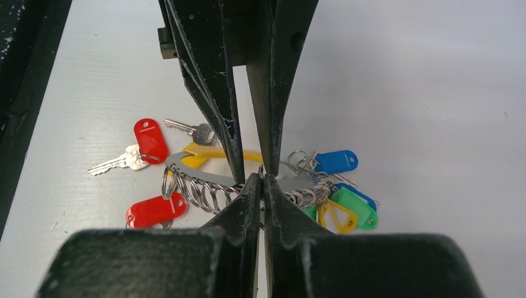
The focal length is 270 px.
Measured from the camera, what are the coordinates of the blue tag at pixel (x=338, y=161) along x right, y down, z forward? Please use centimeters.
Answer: [7.0, 1.2, 25.4]
